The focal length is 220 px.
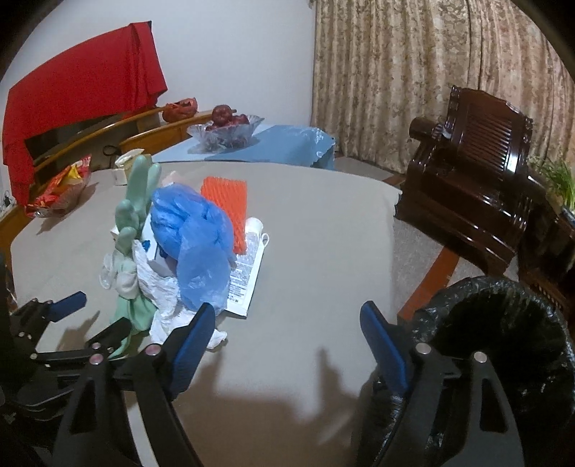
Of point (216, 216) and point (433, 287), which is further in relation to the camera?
point (433, 287)

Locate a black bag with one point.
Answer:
[503,345]

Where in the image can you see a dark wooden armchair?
[478,161]

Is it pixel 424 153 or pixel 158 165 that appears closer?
pixel 158 165

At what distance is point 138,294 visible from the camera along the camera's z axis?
0.166 metres

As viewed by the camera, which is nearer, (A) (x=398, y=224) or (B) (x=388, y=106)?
(A) (x=398, y=224)

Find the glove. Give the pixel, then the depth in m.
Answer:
[137,201], 0.186 m

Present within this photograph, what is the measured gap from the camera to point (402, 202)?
115.6cm

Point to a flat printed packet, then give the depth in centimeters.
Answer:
[248,266], 23.3 centimeters

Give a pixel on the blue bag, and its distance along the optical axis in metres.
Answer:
(193, 237), 0.168 metres

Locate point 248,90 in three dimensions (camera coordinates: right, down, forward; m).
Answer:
(-0.361, -1.422, 1.649)

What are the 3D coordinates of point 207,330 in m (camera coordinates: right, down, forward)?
(-0.040, 0.043, 0.100)

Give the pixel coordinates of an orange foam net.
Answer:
(230, 208)

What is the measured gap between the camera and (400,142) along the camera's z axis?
1.707 meters

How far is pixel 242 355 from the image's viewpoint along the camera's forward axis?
0.558 feet

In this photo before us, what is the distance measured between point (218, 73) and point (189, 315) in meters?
1.983

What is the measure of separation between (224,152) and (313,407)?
67.7cm

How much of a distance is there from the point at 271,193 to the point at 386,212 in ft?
0.687

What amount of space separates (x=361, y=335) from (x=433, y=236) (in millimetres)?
1212

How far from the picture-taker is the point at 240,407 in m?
0.134

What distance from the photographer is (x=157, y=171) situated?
20.6 centimetres

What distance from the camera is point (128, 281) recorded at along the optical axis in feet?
0.509

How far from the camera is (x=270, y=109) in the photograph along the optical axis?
1.918 metres
